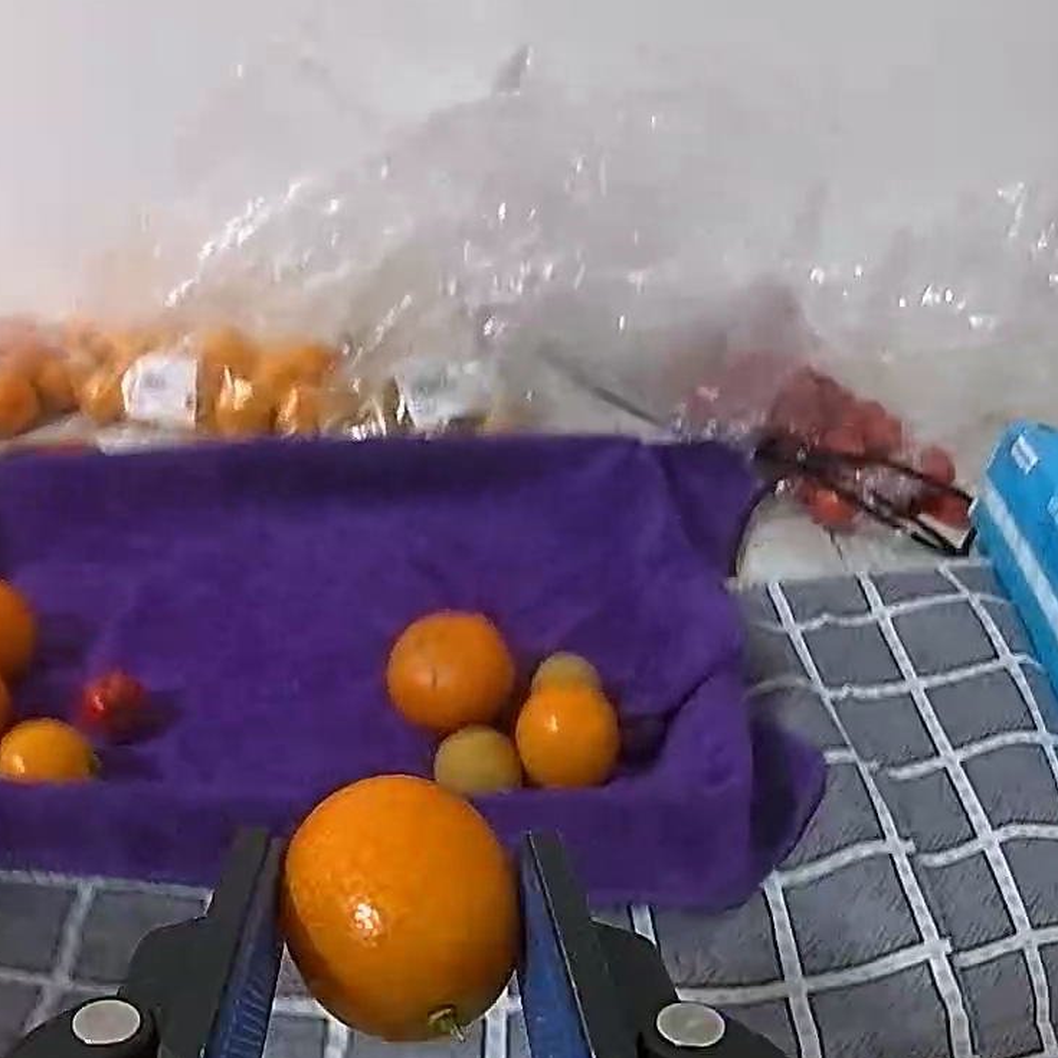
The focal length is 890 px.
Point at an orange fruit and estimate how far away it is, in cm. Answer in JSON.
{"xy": [400, 894], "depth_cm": 10.1}
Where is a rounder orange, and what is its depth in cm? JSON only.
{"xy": [569, 739], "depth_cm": 25.7}
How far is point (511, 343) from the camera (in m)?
0.40
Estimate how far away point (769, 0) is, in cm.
37.5
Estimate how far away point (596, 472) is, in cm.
37.8
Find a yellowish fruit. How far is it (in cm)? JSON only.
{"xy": [472, 757], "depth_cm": 26.1}
